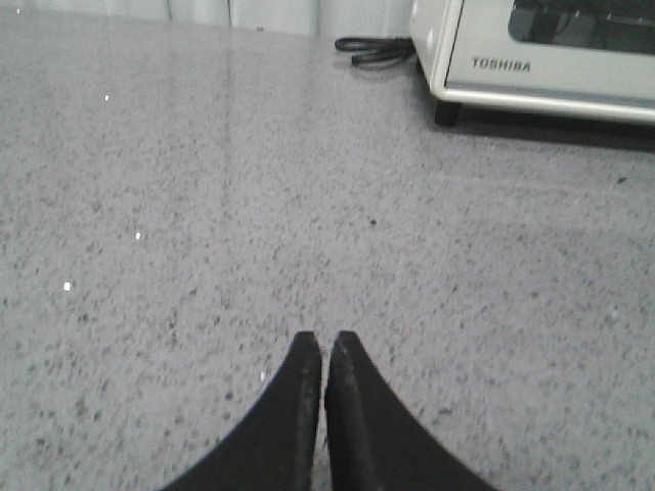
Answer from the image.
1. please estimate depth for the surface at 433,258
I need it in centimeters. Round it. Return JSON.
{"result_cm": 24}
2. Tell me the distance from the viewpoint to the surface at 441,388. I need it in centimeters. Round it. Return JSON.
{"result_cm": 18}
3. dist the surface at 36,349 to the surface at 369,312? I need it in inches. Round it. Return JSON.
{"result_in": 5}
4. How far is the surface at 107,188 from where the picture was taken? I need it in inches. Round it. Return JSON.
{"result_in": 11}
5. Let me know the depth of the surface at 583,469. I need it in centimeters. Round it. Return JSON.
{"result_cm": 16}
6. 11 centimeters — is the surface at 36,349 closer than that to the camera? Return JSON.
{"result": false}
